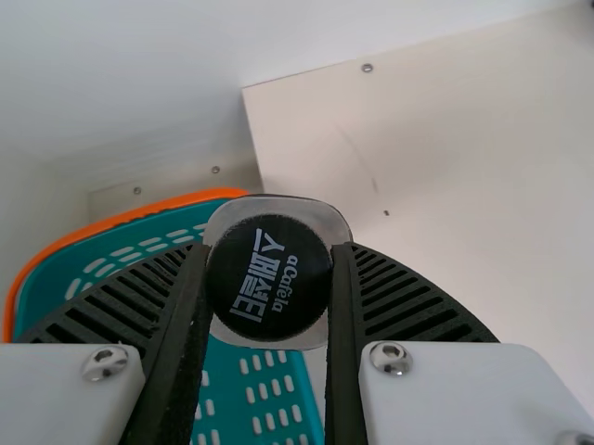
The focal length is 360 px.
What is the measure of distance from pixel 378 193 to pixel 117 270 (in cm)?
33.0

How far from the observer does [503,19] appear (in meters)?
0.479

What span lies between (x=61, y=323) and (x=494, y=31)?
1.897 ft

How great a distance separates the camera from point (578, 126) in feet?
1.382

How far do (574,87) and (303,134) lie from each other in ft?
1.107

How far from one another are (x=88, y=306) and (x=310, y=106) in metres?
0.419

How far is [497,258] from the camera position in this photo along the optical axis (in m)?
0.376

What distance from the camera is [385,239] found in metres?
0.395

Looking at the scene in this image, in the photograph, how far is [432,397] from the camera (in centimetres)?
6.0

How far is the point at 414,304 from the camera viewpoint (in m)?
0.090

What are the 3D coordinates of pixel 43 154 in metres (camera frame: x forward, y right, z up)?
(0.503, -0.356, 0.088)

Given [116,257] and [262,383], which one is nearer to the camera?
[116,257]

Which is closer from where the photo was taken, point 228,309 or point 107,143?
point 228,309

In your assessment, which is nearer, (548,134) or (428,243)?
(428,243)

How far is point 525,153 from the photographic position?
16.36 inches

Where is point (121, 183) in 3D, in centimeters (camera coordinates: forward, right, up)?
(61.2, -29.9, 5.8)

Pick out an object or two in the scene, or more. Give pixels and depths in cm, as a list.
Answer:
- coffee bottle (269,276): 10.9 cm

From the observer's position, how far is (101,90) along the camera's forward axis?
17.03 inches
